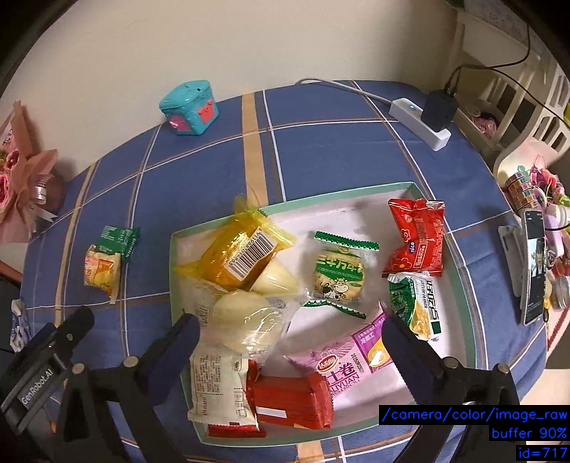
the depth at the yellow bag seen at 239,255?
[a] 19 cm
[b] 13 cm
[a] 19 cm

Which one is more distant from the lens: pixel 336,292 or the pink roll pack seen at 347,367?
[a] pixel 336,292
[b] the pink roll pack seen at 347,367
[a] pixel 336,292

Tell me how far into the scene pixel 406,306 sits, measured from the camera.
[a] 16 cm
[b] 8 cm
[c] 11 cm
[a] 16 cm

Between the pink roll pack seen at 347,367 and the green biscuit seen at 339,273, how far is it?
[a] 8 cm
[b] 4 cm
[a] 8 cm

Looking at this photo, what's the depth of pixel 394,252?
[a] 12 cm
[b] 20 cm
[b] 20 cm

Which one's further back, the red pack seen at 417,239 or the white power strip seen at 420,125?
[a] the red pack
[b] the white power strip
[b] the white power strip

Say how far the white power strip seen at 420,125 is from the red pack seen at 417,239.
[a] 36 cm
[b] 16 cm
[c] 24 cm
[c] 24 cm

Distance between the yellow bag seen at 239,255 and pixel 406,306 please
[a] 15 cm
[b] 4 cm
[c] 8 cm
[a] 15 cm

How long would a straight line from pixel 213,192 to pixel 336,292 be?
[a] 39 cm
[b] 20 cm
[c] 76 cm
[b] 20 cm

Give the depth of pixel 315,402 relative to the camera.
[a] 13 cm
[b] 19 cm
[a] 13 cm

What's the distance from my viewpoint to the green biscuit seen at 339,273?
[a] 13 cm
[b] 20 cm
[b] 20 cm

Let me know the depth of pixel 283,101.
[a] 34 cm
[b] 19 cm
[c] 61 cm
[a] 34 cm

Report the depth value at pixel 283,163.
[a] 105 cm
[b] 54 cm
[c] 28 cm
[c] 28 cm

